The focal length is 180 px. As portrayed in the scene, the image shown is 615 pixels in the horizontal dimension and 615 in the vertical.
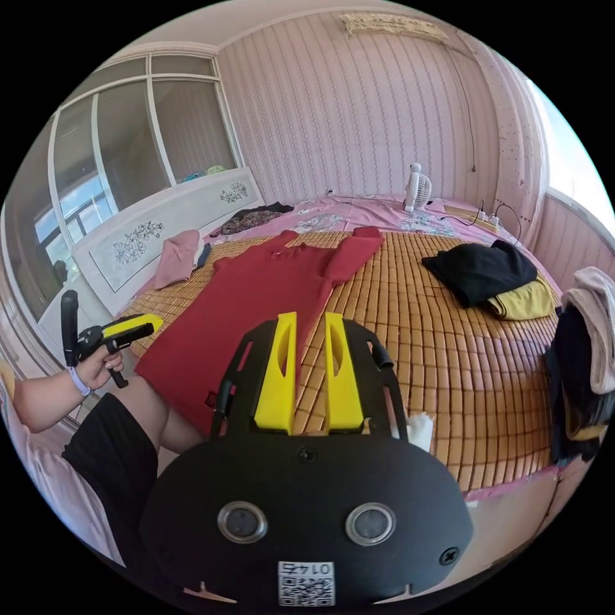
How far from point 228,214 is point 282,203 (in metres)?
0.671

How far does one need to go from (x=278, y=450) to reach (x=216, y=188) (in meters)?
1.929

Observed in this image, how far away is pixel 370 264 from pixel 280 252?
35.3 centimetres

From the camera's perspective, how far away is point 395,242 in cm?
60.7

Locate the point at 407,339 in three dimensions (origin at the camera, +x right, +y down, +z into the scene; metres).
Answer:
(0.184, 0.049, 0.304)

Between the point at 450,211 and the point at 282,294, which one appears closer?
the point at 282,294

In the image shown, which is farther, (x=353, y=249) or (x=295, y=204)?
(x=295, y=204)

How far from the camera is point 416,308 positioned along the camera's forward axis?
0.355 meters

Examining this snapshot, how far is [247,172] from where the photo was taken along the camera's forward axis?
1.592 m

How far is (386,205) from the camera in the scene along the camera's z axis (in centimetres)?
102.4

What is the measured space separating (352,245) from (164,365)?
62.9 centimetres

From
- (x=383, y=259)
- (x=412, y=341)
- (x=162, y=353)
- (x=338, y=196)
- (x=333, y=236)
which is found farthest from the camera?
(x=338, y=196)

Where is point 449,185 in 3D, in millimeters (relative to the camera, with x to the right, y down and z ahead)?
(1265, -1148, 1069)

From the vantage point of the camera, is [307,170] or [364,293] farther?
[307,170]

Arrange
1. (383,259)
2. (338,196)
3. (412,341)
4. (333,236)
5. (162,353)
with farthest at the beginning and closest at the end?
1. (338,196)
2. (333,236)
3. (383,259)
4. (162,353)
5. (412,341)

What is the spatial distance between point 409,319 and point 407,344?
66mm

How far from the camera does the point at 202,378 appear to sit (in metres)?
0.321

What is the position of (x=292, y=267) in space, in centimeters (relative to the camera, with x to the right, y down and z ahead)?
(-5.3, -14.9, 57.3)

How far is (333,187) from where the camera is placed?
1566 mm

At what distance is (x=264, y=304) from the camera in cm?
45.8

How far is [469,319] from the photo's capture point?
0.298 m

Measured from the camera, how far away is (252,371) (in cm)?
7.6

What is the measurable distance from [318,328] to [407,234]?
0.615 metres
